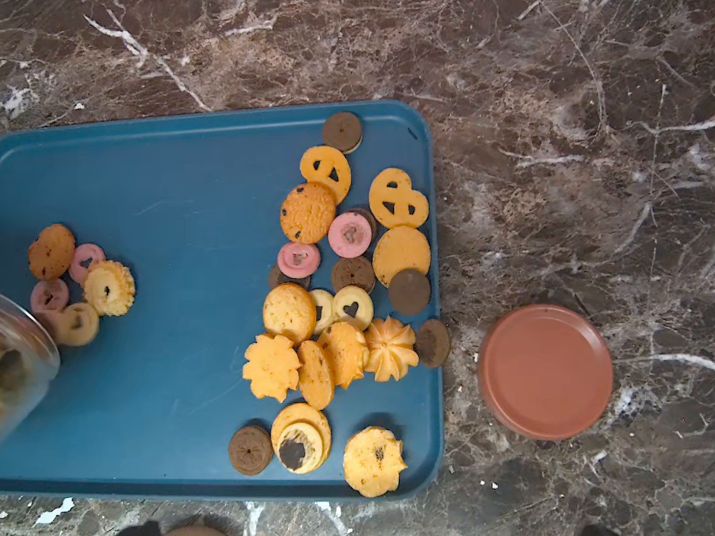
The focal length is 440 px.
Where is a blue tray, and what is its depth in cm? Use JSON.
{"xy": [172, 190], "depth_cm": 35.5}
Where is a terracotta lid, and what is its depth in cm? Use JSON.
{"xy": [544, 370], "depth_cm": 28.3}
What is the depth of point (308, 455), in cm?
29.4
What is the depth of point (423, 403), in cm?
30.3
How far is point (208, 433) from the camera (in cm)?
31.6
